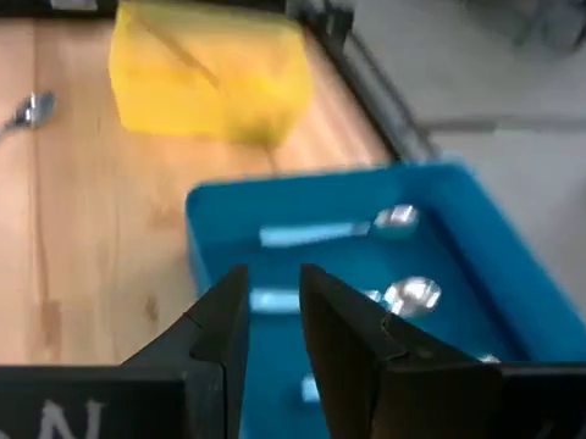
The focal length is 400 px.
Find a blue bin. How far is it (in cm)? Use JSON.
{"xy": [504, 315], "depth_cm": 32.4}
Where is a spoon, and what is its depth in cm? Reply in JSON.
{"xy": [396, 221], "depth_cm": 36.1}
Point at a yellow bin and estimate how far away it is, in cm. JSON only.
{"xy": [214, 99], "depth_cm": 35.9}
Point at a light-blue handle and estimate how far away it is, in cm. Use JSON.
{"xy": [276, 237], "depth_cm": 33.1}
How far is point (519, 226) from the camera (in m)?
1.667
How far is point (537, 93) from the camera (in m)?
2.347
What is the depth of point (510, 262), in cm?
31.7
